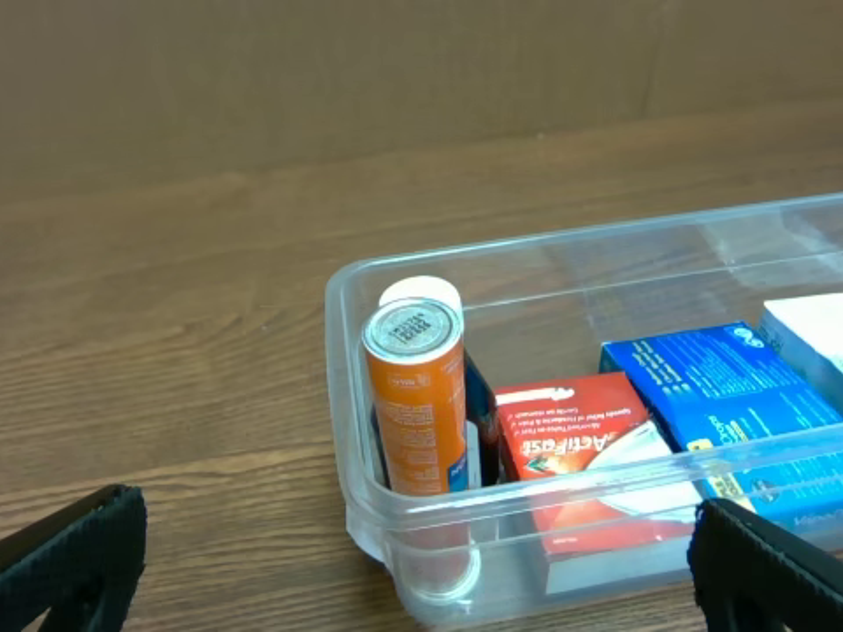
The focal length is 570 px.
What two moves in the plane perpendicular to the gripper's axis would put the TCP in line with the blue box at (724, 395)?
right: 14.3 cm / down: 7.6 cm

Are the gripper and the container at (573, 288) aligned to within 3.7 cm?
nope

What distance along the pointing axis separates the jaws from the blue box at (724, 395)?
15.1 cm

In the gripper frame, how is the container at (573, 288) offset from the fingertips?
right: 7.7 cm / down: 3.9 cm / forward: 18.9 cm

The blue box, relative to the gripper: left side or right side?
right

